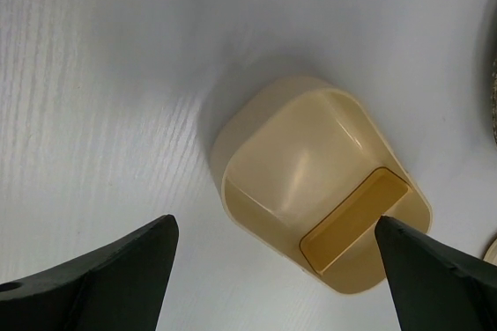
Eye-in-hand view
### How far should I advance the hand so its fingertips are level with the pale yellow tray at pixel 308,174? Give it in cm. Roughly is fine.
9

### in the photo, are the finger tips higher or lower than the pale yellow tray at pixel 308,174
lower

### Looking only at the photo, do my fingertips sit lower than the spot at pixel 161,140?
yes

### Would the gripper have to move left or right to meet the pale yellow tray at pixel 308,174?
right

